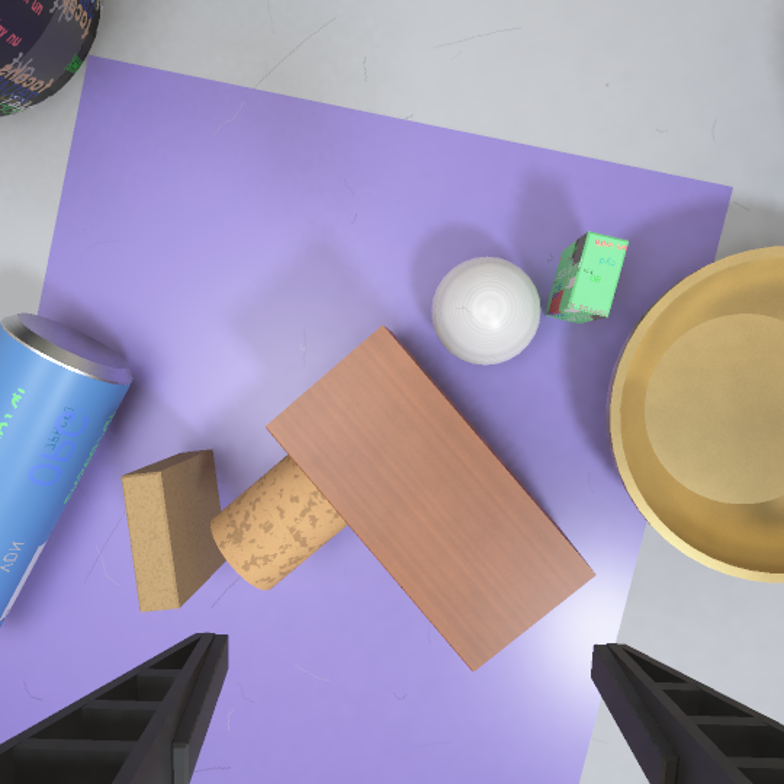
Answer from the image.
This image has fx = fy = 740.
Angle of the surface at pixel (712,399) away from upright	90°
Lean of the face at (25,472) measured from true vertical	53°
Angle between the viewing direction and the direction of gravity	4°
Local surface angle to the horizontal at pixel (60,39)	84°
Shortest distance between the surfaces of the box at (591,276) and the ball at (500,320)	5 mm
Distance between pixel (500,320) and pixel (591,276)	34 mm
